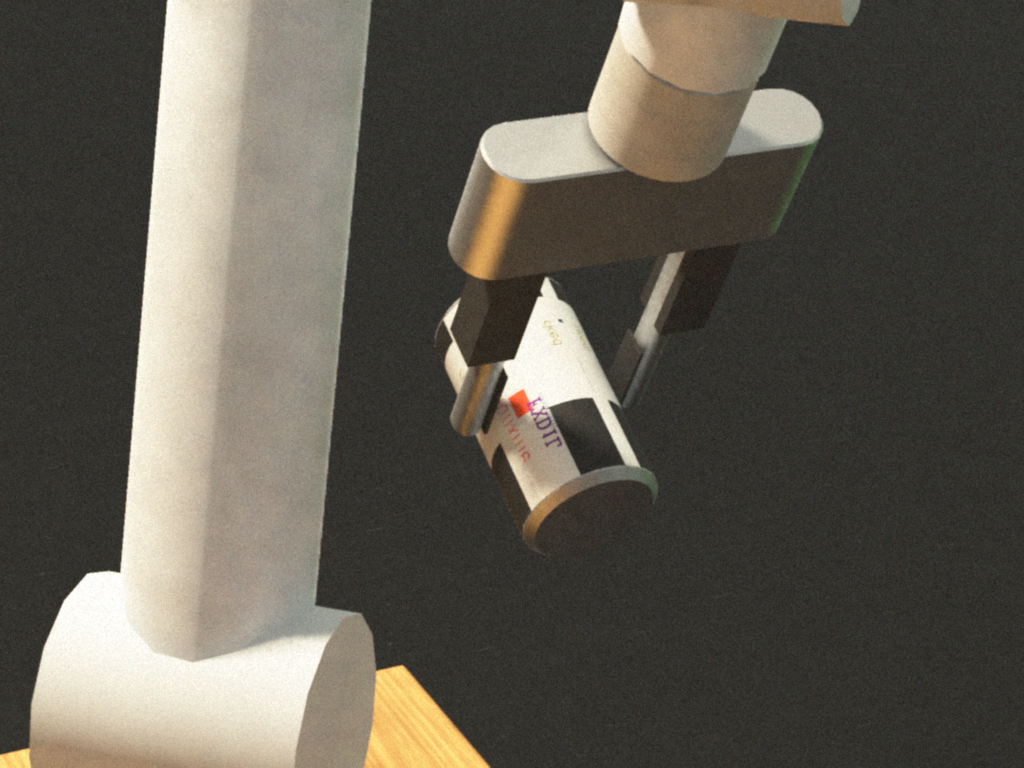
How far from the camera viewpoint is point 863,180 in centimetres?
361.6

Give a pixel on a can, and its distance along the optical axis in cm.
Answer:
(560, 436), 128.9 cm

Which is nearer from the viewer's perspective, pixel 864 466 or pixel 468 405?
pixel 468 405

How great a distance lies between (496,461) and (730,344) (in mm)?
1862

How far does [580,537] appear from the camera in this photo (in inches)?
51.64

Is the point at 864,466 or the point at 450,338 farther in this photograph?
the point at 864,466

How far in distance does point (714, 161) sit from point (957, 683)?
4.663 feet

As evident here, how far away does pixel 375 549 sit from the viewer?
271.2 cm

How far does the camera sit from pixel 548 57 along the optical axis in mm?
4020

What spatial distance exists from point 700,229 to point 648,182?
0.052 metres

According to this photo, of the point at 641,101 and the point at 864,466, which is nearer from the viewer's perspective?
the point at 641,101

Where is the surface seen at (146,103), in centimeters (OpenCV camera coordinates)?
(-48.3, -37.1, 381.2)

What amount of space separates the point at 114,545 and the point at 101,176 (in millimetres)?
962

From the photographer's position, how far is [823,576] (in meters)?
2.685

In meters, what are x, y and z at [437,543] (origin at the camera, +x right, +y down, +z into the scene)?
(-0.070, 0.151, 2.726)

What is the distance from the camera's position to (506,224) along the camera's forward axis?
3.856 ft

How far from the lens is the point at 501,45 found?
159.96 inches

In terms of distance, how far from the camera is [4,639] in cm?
254.6
